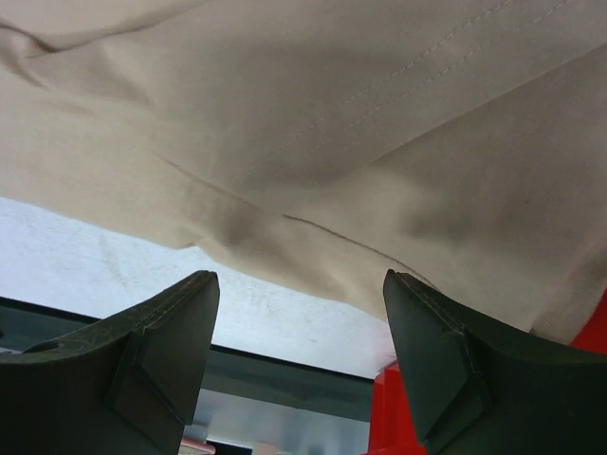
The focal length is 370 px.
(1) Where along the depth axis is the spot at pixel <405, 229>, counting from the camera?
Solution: 16.3 cm.
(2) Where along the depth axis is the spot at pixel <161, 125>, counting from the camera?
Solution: 14.0 cm.
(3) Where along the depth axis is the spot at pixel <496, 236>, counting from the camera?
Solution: 15.9 cm.
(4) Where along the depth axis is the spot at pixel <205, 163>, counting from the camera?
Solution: 15.1 cm.
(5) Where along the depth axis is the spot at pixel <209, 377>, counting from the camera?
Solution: 40.9 cm.
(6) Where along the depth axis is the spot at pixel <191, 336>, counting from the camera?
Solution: 11.6 cm.
